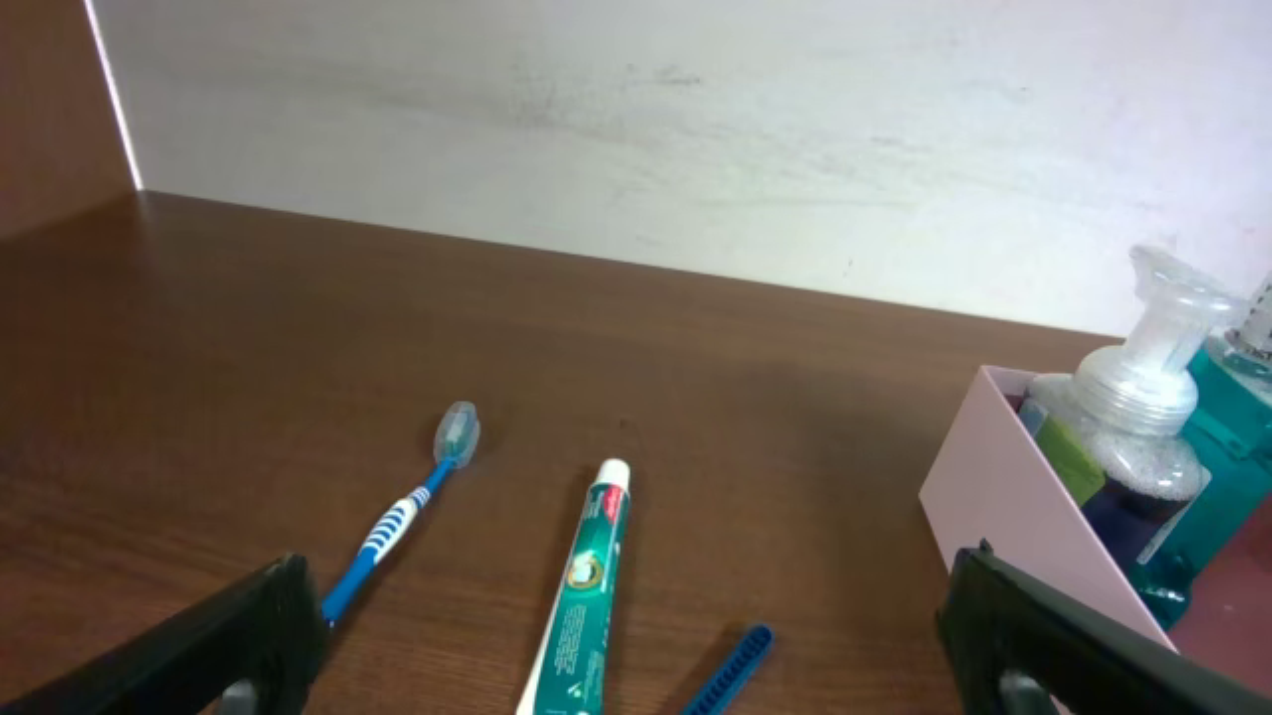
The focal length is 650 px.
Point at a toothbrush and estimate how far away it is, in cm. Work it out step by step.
Location: (462, 428)
Edge pixels: (335, 624), (474, 411)
Size in pixels = √((474 - 335)² + (624 - 411)²) = 254 px
Real size ≈ 12.8 cm
Depth = focal length × real size / size in pixels = 650 × 12.8 / 254 = 32.8 cm
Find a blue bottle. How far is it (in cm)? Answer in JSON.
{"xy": [1225, 433], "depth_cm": 25.6}
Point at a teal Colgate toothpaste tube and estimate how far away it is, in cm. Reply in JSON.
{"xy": [567, 674], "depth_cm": 24.5}
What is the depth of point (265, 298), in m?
0.49
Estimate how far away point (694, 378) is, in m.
0.46
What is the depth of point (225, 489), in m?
0.32
